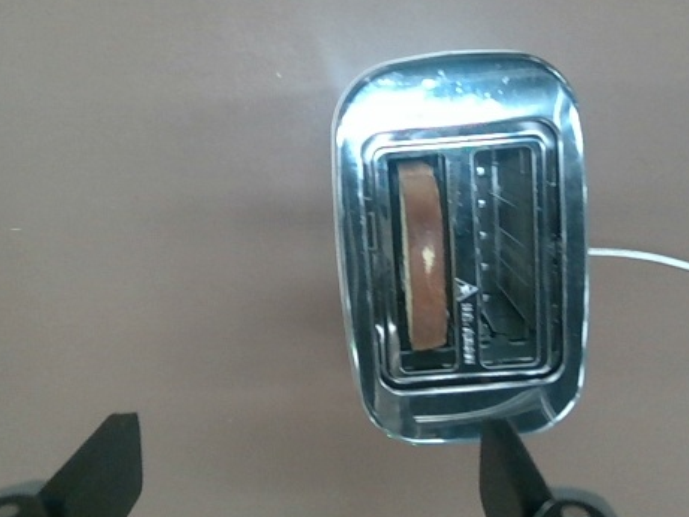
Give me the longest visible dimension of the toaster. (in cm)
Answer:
Based on the photo, the length of the toaster is estimated at 24.6 cm.
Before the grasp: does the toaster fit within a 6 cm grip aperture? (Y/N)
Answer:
N.
